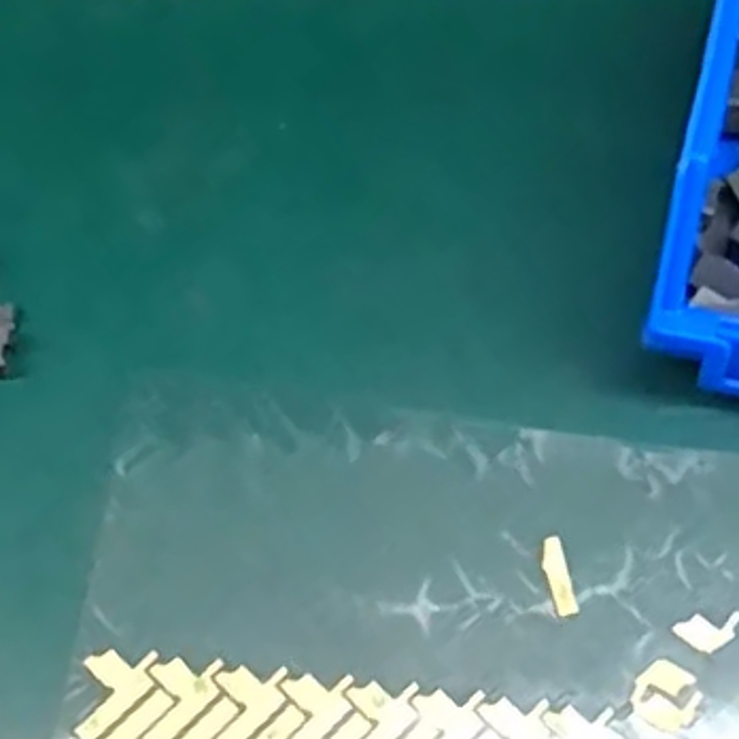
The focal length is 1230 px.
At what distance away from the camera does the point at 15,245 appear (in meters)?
0.365

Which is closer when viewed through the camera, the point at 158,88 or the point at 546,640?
the point at 546,640

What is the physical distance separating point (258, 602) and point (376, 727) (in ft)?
0.149

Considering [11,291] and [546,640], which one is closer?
[546,640]

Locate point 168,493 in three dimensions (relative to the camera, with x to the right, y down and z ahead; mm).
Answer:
(-53, 34, 332)

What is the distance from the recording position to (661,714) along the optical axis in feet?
0.989

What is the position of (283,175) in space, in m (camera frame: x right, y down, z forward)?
(-0.024, -0.056, 0.371)

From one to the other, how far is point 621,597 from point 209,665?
10.8cm

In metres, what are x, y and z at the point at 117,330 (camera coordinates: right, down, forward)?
(-0.069, -0.010, 0.352)

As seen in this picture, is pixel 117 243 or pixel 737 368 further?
pixel 117 243

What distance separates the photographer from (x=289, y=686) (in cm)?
30.9

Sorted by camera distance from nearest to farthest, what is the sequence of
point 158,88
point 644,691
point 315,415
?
point 644,691 → point 315,415 → point 158,88

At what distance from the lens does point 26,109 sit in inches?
15.05

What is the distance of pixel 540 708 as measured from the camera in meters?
0.302

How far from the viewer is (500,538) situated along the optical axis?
32.2 cm

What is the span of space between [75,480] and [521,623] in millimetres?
125

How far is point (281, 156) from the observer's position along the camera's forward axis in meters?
0.374

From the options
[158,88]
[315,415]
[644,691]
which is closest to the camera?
[644,691]

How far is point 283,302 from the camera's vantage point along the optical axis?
0.354 metres

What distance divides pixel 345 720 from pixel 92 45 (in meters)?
0.217

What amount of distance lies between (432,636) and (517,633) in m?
0.022

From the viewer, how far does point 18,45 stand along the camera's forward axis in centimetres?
39.2

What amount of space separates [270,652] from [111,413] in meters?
0.080
